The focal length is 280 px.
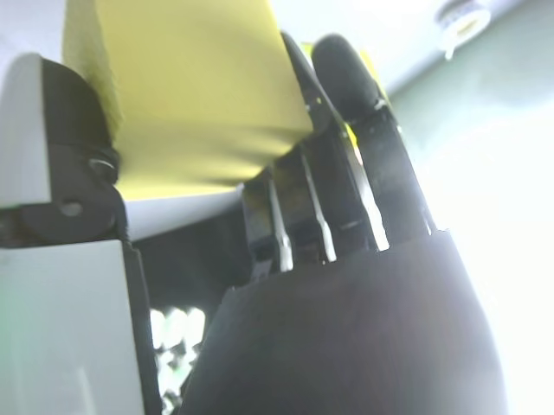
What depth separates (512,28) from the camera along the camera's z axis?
28.9 centimetres

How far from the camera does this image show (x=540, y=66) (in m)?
0.286

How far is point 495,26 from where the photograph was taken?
0.297m
